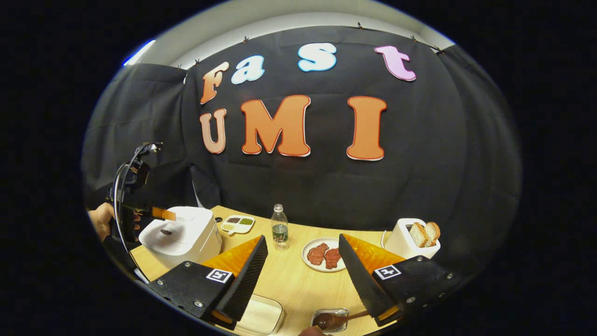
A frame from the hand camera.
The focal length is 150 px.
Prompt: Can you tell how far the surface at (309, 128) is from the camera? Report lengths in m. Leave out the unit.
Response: 0.601

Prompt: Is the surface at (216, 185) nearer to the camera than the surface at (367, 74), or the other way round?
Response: surface at (367, 74)

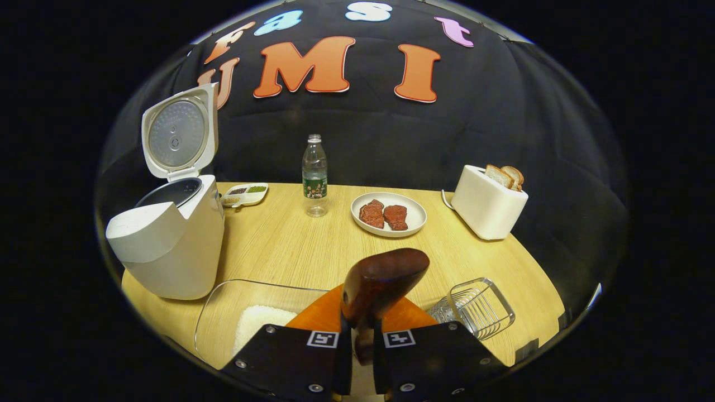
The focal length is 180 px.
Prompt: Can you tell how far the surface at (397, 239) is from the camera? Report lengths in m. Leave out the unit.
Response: 0.374

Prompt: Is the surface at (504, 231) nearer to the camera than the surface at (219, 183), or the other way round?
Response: surface at (504, 231)

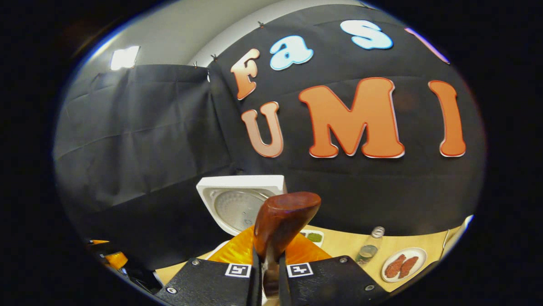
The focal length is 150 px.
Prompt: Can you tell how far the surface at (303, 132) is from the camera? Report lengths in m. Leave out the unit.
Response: 0.584

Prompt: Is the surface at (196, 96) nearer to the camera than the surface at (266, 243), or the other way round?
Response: surface at (266, 243)

